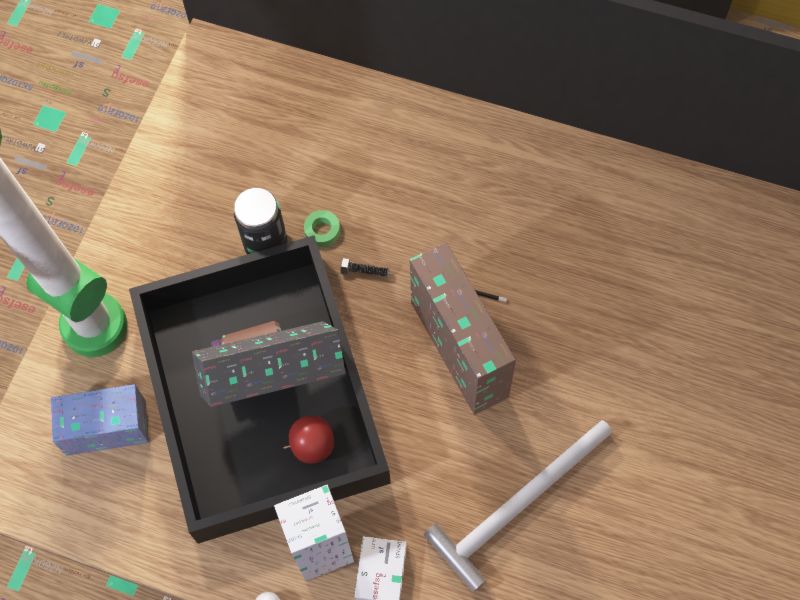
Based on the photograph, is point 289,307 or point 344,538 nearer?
point 344,538

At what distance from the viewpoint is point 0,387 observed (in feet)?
9.001

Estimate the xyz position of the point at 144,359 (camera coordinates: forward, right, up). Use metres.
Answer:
(1.937, -0.404, -0.094)

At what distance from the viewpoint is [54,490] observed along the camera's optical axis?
185.6 cm

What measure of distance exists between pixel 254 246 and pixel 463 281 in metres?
0.359

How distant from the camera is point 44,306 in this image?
2.819 metres

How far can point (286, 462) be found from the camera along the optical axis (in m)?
1.862

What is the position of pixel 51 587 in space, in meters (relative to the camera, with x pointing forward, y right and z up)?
(2.566, -0.729, -0.602)

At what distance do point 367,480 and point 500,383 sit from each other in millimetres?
242

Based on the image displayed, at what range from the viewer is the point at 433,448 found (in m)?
1.869

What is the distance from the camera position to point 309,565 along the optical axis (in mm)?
1711

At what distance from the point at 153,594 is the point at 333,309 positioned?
0.991m

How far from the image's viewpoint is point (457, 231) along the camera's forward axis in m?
2.013

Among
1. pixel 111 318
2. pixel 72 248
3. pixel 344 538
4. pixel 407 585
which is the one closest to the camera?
pixel 344 538

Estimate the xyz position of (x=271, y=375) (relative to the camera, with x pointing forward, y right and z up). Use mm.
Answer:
(1767, -185, -109)

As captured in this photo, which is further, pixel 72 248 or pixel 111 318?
pixel 72 248

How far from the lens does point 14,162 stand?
297.1 cm

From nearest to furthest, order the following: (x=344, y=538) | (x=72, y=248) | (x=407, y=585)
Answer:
(x=344, y=538) < (x=407, y=585) < (x=72, y=248)

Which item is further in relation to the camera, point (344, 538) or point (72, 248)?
point (72, 248)

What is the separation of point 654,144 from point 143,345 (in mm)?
899

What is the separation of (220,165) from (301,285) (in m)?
0.267

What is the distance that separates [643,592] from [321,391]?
1.861 ft

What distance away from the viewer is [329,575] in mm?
1797
